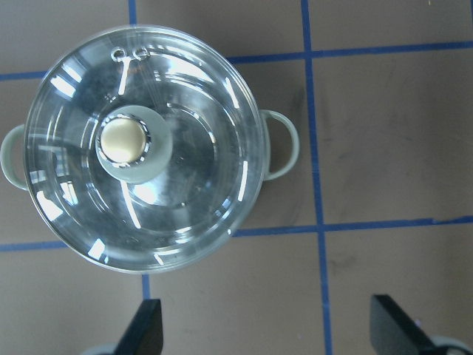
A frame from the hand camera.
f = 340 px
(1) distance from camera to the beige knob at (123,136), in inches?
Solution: 10.7
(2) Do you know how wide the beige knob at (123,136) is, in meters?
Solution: 0.036
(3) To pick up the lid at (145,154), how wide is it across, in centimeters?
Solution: 24.2
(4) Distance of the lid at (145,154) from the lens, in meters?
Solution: 0.277
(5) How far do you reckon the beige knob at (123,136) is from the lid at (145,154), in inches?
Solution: 0.9
